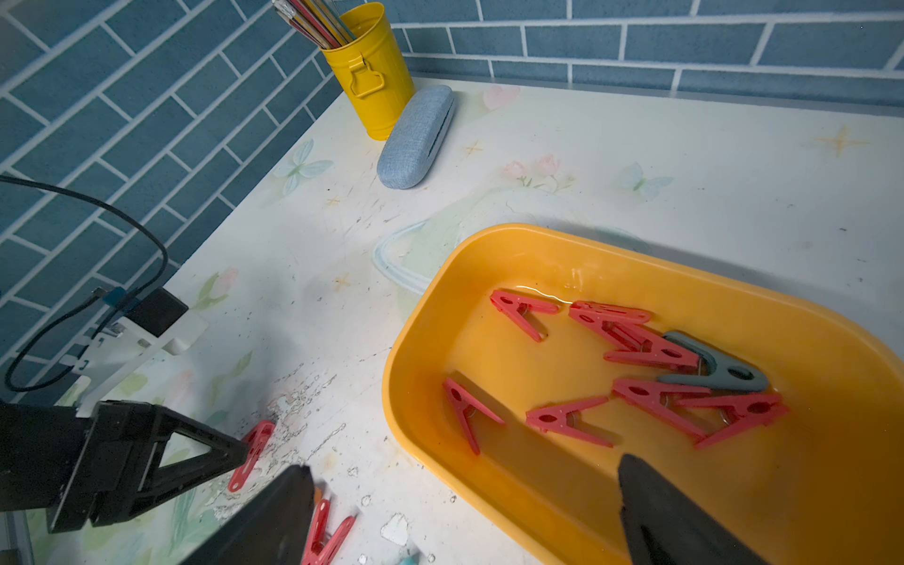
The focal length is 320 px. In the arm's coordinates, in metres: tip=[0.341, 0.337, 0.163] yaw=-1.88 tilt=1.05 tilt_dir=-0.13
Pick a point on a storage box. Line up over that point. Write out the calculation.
Storage box: at (563, 264)
Going straight down, the gripper lands at: (521, 492)
Gap right in the picture: about 0.050 m
Gap up in the picture: about 0.139 m
Picture right, in the arm's axes = (cos(yaw), sin(yaw)) = (cos(-1.88), sin(-1.88)) = (-0.304, -0.953)
Picture up, in the arm's axes = (-sin(yaw), cos(yaw)) = (0.953, -0.304)
Move = gap right * picture right + gap up * picture up = 0.050 * (-0.304, -0.953) + 0.139 * (0.953, -0.304) = (0.117, -0.090) m
New position = tip + move = (0.341, 0.337) + (0.117, -0.090) = (0.458, 0.247) m
Length of the move = sqrt(0.117^2 + (-0.090)^2) = 0.148 m
Lined up before moving (within 0.02 m)? 0.148 >= 0.02, so no
